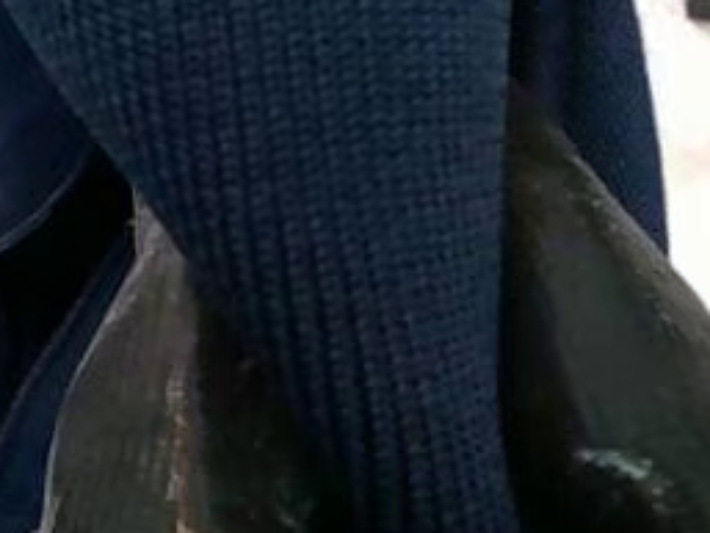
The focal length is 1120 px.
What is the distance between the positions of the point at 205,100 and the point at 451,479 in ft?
0.076

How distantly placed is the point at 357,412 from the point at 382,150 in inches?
0.53

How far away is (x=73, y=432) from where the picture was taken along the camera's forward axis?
0.062 m

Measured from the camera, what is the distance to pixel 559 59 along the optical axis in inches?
3.95

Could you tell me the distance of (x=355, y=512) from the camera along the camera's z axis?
0.059m

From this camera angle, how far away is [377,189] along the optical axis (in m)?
0.057

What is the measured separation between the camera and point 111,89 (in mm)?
60

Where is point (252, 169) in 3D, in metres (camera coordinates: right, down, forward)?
(-0.005, -0.005, 0.057)

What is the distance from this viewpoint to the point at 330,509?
58 mm

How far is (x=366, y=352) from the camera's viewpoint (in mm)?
58

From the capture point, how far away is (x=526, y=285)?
0.064 m

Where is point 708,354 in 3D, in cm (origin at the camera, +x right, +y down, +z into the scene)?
(1.8, 0.5, 6.2)

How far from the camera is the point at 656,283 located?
0.065 m

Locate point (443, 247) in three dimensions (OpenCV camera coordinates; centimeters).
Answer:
(0.4, -0.1, 5.9)
